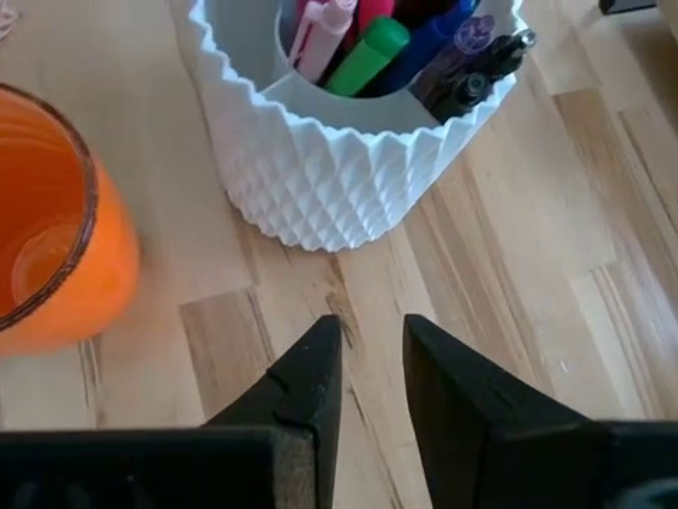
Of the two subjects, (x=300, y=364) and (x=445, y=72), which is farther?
(x=445, y=72)

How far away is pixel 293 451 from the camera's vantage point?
3.8 centimetres

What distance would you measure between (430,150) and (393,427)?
5.97 inches

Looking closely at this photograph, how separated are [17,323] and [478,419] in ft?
0.43

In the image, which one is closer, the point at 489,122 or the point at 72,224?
the point at 72,224

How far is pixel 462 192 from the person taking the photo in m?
0.28

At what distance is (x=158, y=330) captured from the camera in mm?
233

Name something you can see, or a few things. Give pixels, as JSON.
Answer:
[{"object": "pen cup", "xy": [353, 129]}]

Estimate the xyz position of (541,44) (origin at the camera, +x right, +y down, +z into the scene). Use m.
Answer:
(0.143, -0.148, 0.324)

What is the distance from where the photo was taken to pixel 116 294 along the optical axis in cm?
18.8

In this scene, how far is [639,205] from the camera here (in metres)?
0.30

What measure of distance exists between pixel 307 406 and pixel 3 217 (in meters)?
0.21

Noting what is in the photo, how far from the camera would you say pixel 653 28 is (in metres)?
0.34

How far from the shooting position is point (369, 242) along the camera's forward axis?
0.866ft

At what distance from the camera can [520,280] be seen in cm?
27.2

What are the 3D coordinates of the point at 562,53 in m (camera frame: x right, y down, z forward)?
(0.158, -0.143, 0.325)

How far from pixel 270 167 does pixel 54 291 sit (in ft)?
0.27

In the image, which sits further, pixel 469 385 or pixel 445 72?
pixel 445 72
